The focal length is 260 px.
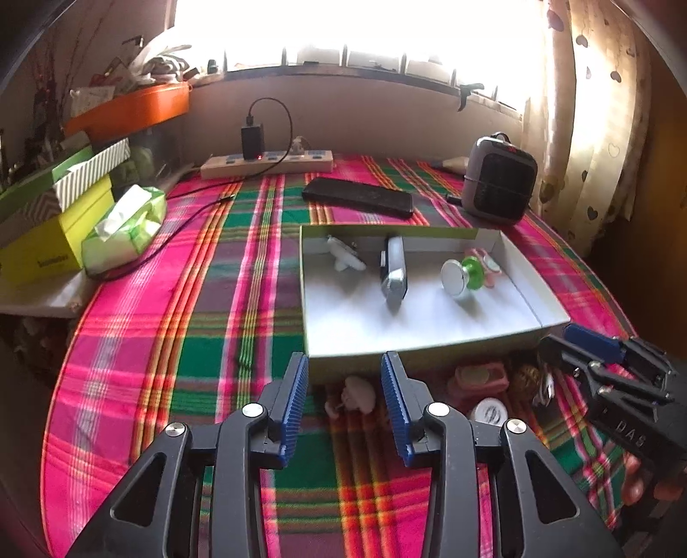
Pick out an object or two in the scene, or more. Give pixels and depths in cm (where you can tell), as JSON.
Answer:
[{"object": "green spool", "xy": [466, 272], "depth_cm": 22.3}, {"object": "power strip", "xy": [266, 162], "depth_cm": 42.4}, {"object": "shallow white box", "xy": [433, 339]}, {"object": "black phone", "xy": [358, 196], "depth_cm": 35.8}, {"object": "round white lid", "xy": [490, 409], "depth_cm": 14.2}, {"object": "tissue pack", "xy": [124, 227], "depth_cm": 22.1}]

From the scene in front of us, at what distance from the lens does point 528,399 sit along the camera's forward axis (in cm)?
15.5

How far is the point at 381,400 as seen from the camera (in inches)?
6.55

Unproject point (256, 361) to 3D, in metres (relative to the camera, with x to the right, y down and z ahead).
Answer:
(-0.063, 0.050, 0.180)

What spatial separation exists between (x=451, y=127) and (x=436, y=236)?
0.480m

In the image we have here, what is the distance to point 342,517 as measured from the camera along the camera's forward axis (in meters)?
0.109

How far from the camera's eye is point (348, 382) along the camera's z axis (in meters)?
0.153

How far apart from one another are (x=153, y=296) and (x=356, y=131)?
1.794 ft

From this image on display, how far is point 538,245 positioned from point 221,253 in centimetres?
46.7

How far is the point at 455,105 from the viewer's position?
502 mm

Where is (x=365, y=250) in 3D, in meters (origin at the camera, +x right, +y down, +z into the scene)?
(0.023, -0.042, 0.273)

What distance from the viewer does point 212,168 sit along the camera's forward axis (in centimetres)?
41.3

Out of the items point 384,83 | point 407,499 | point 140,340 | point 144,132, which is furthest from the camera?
point 384,83

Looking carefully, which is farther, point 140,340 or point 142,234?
point 142,234

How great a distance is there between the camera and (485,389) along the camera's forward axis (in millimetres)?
157

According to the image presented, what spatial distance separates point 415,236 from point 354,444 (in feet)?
0.688

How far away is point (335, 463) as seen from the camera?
0.134 metres

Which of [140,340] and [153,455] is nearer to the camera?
[153,455]
